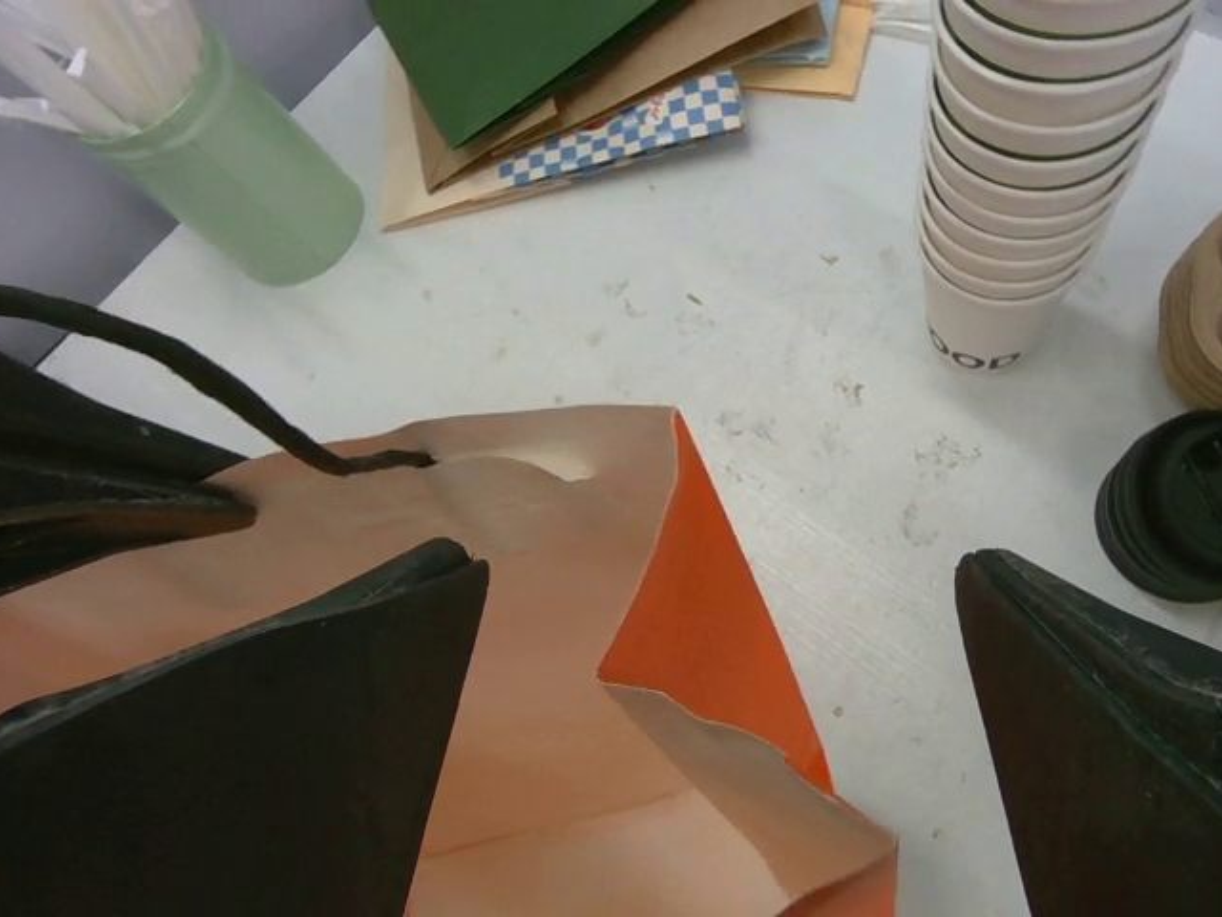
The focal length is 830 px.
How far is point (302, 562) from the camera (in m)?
0.204
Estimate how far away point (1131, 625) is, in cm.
10.1
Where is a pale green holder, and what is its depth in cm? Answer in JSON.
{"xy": [230, 163], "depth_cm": 50.5}
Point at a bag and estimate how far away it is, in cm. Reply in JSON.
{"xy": [594, 807], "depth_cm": 41.3}
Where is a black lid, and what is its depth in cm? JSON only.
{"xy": [1201, 514], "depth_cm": 38.8}
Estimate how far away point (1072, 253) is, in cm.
36.0
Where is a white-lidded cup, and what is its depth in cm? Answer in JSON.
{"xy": [1028, 56], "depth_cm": 26.2}
